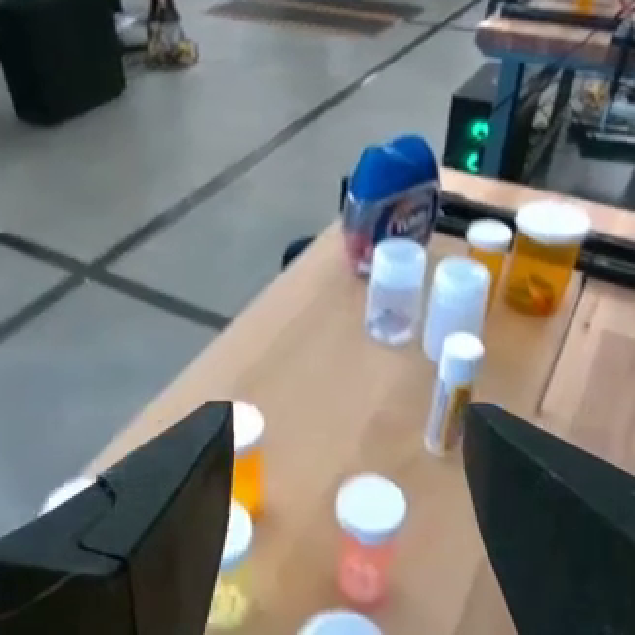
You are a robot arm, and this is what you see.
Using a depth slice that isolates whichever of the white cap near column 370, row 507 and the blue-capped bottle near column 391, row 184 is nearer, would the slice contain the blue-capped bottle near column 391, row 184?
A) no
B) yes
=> A
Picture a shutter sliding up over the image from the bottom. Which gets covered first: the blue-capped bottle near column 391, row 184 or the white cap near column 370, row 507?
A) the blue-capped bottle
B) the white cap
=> B
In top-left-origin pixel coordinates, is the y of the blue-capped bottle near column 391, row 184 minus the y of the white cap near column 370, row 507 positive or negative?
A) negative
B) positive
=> A
